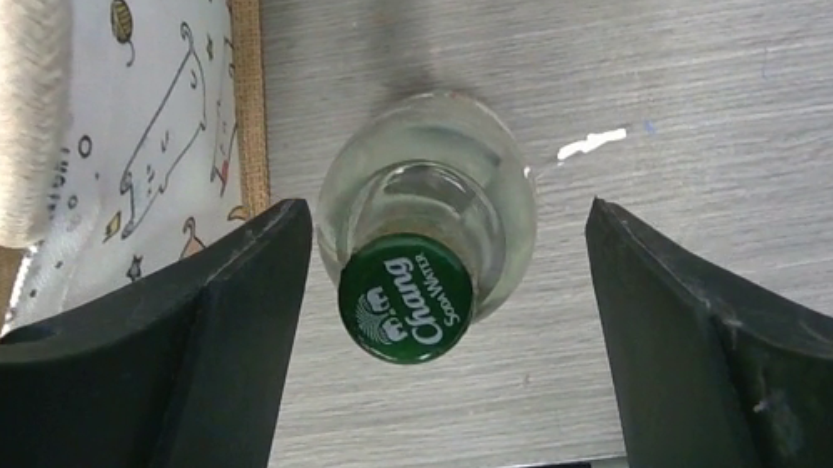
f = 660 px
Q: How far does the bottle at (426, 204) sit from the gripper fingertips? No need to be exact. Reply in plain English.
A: Estimated at 1 cm.
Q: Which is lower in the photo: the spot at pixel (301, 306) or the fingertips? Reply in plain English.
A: The spot at pixel (301, 306) is lower in the photo.
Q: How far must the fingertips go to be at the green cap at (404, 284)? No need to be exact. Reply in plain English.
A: 3 cm away.
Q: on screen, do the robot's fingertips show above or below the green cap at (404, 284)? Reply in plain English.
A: In the 2D image, the robot's fingertips are above the green cap at (404, 284).
